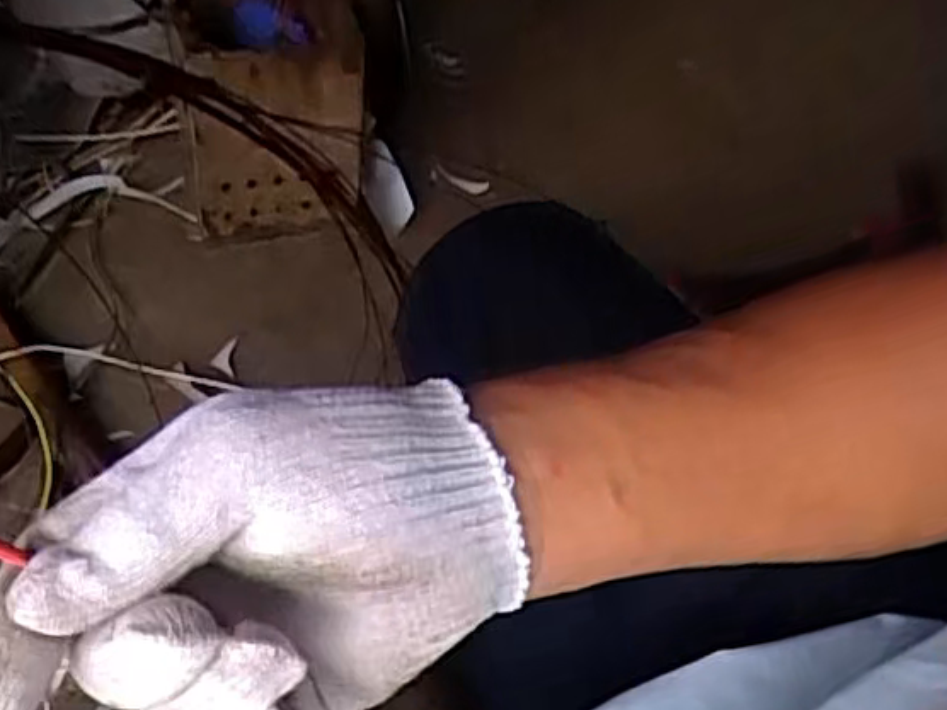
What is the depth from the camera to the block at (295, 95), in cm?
118.2
